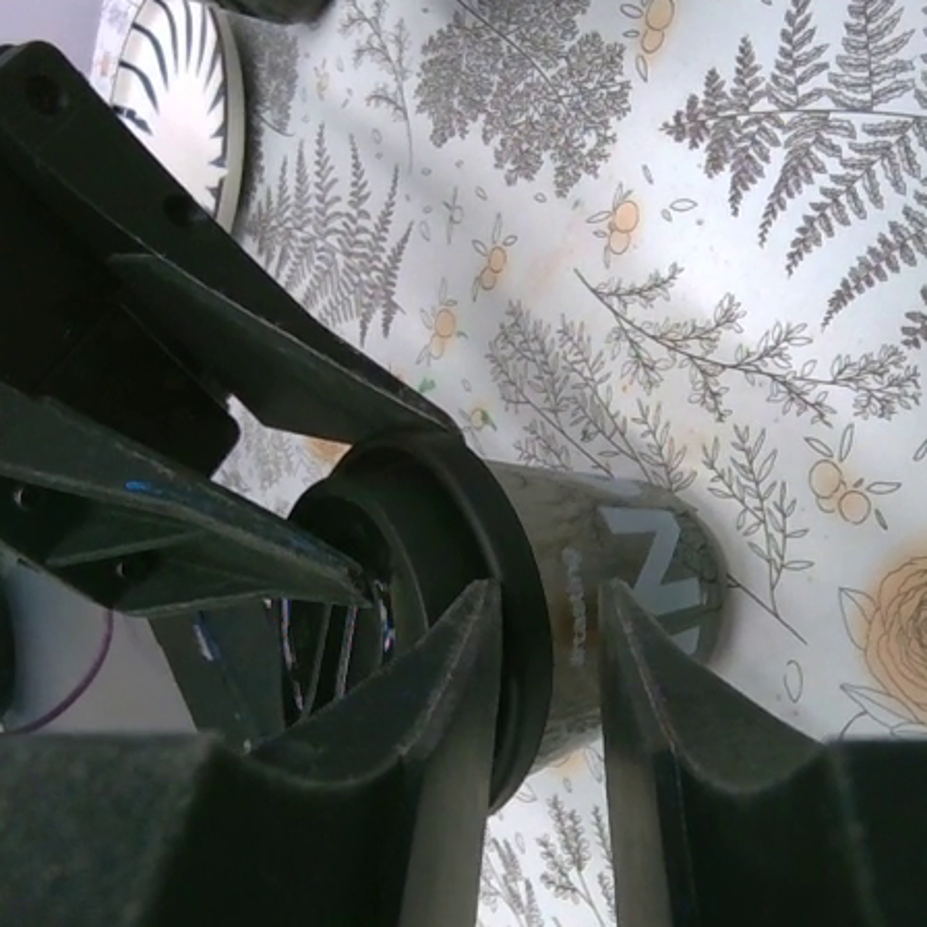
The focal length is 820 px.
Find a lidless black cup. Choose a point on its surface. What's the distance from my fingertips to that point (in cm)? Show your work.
Where the fingertips would meet: pixel (549, 598), depth ≈ 14.9 cm
Lidless black cup: pixel (435, 520), depth ≈ 15.8 cm
Ahead = object depth − fingertip depth = 15.8 − 14.9 = 0.9 cm
Right of the fingertips ≈ -2.2 cm
Down from the fingertips ≈ -1.4 cm
Straight-line distance = √(ahead² + right² + down²) = √(0.9² + (-2.2)² + (-1.4)²) = 2.8 cm
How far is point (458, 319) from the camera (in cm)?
31.4
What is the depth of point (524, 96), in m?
0.285
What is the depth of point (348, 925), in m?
0.055
